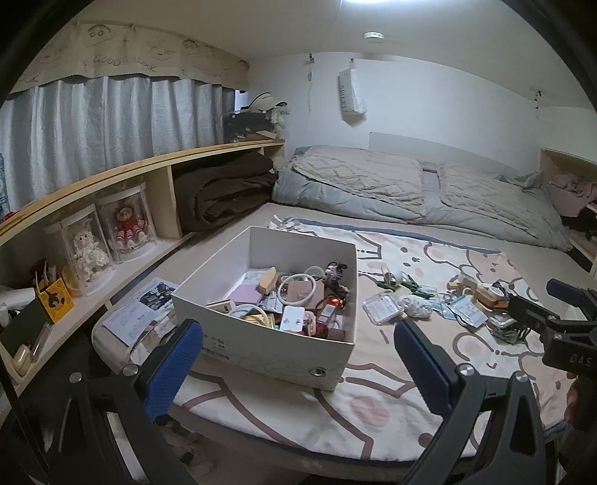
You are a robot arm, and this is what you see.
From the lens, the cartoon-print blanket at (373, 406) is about 27 cm away.
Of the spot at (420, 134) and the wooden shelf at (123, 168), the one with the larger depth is the spot at (420, 134).
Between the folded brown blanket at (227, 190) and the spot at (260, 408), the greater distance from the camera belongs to the folded brown blanket at (227, 190).
